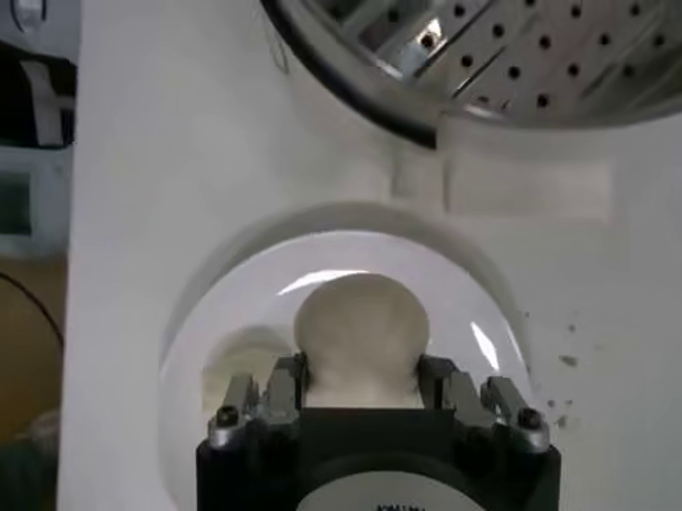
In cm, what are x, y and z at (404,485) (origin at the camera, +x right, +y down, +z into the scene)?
(1.7, 6.2, 12.3)

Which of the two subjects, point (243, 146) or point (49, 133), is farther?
point (49, 133)

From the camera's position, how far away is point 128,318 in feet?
1.290

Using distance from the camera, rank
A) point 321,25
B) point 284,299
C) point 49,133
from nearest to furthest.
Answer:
point 321,25, point 284,299, point 49,133

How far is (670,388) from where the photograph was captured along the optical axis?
1.386ft

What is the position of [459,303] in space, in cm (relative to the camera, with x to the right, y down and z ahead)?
(10.1, 4.1, 39.3)

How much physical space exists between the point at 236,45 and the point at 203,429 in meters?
0.327

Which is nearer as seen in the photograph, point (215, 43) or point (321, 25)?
point (321, 25)

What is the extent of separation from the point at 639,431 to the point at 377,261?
0.971ft

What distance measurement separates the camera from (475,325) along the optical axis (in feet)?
1.300

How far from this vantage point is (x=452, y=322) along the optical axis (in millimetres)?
398

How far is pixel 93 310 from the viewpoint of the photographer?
0.391 metres

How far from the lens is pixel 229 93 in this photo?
0.397m

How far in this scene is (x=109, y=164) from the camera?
392 millimetres

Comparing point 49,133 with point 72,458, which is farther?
point 49,133

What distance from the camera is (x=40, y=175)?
877mm

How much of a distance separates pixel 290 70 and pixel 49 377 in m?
1.102

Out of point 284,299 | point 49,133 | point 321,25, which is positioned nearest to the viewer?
point 321,25

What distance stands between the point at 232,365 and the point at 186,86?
0.239m

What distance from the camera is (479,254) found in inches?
16.18

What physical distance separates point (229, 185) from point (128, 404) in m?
0.208

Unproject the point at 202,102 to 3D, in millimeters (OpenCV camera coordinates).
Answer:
(-119, -131, 396)

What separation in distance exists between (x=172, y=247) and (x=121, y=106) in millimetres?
128
